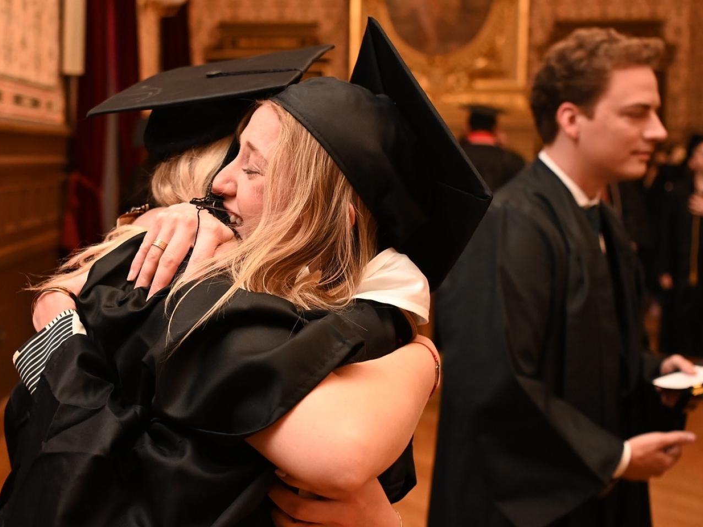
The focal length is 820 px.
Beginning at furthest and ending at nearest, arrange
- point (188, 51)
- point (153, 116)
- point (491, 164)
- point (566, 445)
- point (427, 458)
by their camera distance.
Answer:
point (188, 51), point (491, 164), point (427, 458), point (566, 445), point (153, 116)

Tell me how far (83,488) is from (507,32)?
10.8m

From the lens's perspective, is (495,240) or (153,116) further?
(495,240)

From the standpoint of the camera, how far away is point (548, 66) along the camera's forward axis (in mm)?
2469

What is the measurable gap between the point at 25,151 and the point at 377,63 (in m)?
4.06

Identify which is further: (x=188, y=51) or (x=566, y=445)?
(x=188, y=51)

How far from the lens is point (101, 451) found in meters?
0.98

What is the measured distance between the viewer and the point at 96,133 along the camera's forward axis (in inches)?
223

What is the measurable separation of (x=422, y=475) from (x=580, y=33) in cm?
267

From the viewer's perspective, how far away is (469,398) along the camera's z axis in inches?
85.3

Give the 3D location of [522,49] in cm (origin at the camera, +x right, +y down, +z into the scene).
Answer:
(221, -280, 1089)

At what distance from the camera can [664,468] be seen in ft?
6.95

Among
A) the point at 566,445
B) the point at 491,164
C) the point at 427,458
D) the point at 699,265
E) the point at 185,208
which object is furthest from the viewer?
the point at 699,265

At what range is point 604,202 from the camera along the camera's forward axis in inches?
98.8

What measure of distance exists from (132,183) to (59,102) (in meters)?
0.91

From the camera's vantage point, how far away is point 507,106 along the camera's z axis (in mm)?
10790

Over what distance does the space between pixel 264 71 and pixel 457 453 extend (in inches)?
50.9

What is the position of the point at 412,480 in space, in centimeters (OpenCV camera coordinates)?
(10, 36, 136)

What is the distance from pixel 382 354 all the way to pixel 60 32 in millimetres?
5142

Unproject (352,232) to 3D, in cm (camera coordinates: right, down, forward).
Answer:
(0, -5, 119)

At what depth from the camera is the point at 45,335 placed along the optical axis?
118 centimetres

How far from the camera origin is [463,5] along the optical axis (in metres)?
10.9

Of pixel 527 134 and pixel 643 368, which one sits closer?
pixel 643 368
